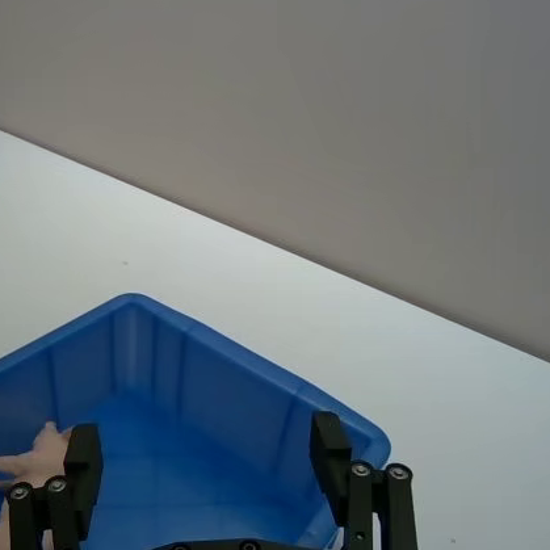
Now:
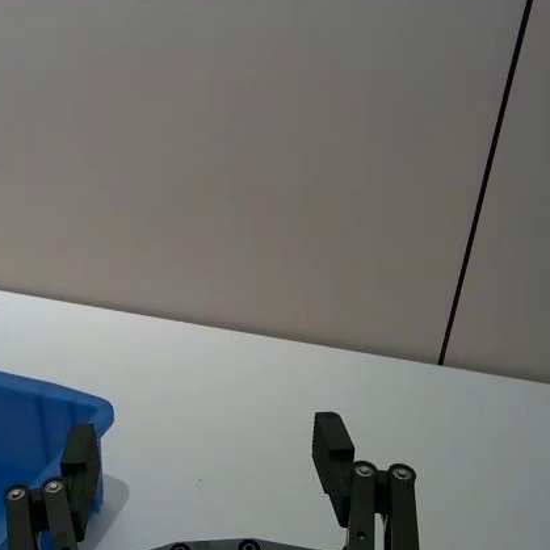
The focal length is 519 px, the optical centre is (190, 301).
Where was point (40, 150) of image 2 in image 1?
[310, 70]
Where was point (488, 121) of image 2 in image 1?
out of view
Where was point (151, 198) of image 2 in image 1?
[437, 156]
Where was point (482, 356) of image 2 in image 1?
out of view
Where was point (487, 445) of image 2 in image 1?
out of view
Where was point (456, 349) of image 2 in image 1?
out of view
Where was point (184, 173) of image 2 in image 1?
[497, 133]
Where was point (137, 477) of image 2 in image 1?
hidden
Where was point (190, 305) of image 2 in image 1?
[441, 294]
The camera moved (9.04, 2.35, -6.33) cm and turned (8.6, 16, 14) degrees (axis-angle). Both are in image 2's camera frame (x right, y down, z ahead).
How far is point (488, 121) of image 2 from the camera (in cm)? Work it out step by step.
In image 1: out of view, so can't triangulate
Depth by eye ≈ 41.2 cm
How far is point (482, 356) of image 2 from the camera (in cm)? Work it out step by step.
In image 1: out of view, so can't triangulate
Depth by eye ≈ 49.2 cm
